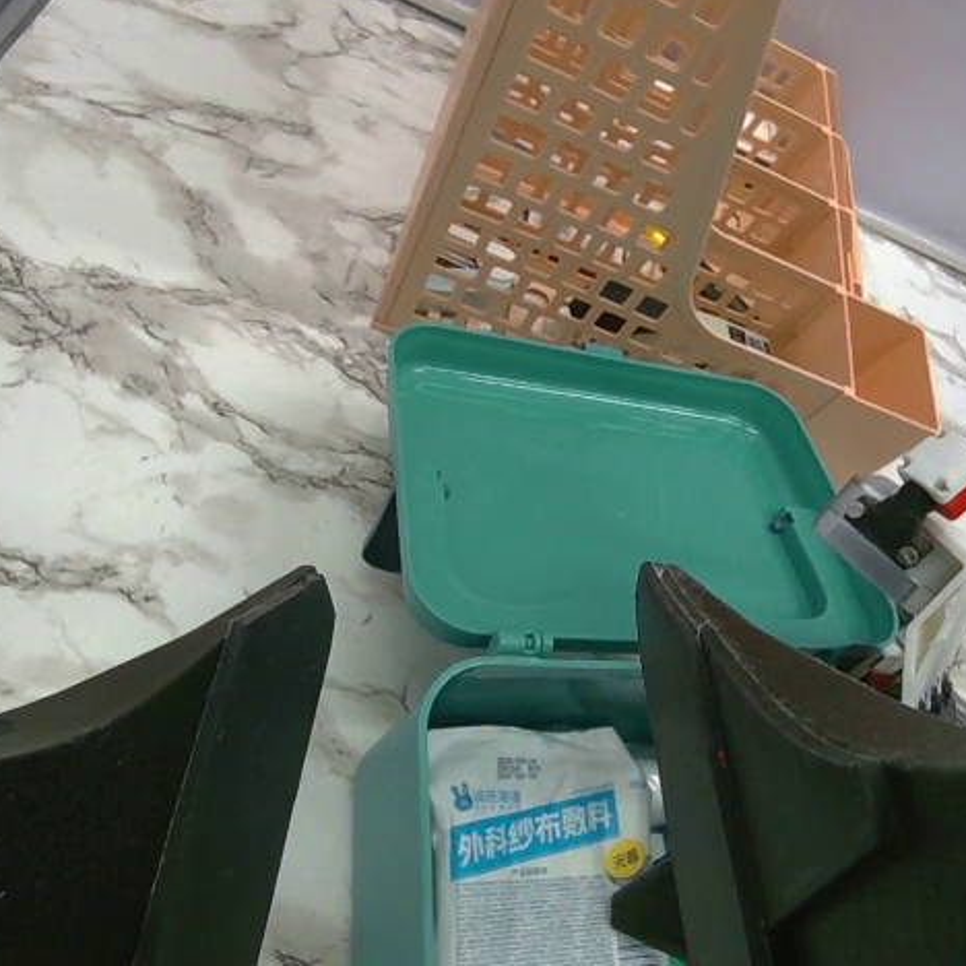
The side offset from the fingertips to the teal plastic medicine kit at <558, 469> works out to 0.025 meters to the right.
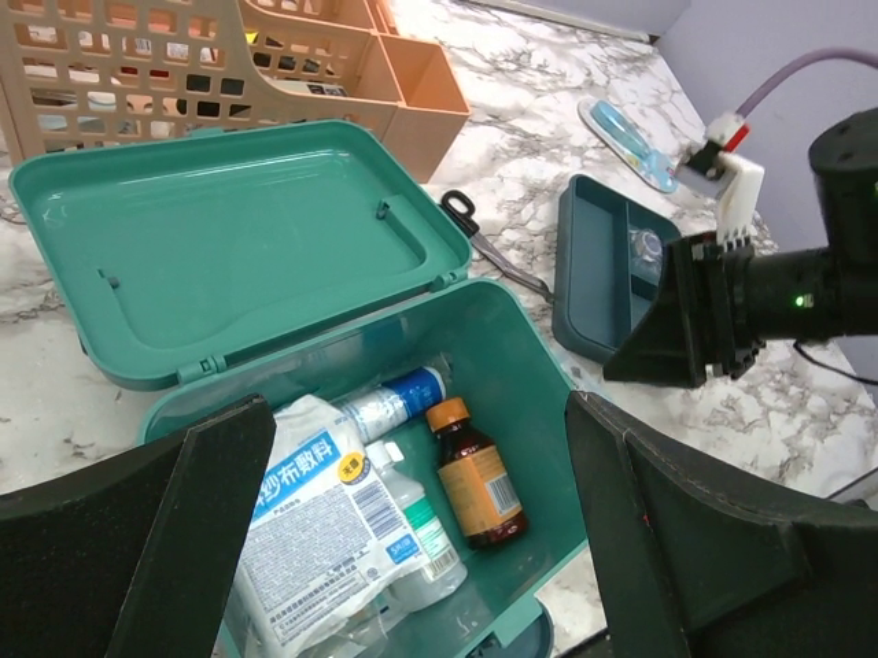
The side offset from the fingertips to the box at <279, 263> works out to 0.088 meters to the left.
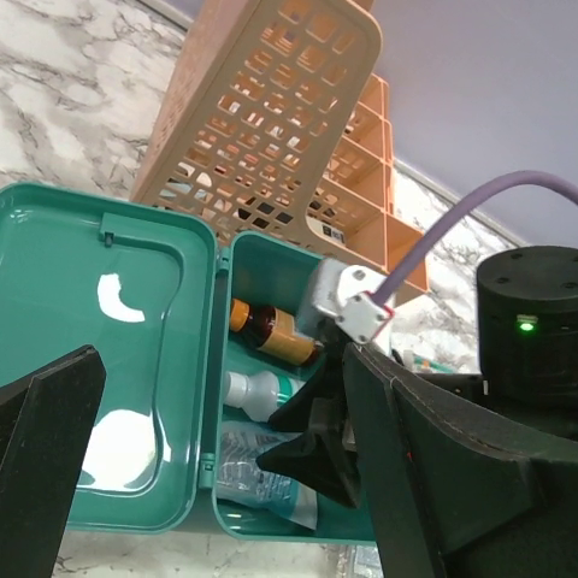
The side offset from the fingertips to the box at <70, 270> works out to 0.115 meters to the left.
